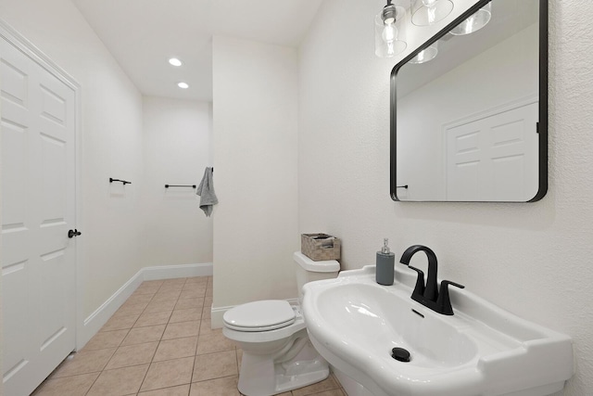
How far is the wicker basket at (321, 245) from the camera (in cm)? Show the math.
Endpoints: (300, 247), (341, 247)
Physical size ≈ 26.8 cm
Size in the image = 341 - 300 = 41 px
Focal length ≈ 250 px
Depth = focal length × physical size / size in the image = 250 × 26.8 / 41 = 163.4 cm
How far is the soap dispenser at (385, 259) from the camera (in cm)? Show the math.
Endpoints: (385, 238), (385, 285)
Physical size ≈ 20.6 cm
Size in the image = 285 - 238 = 47 px
Depth = focal length × physical size / size in the image = 250 × 20.6 / 47 = 109.6 cm
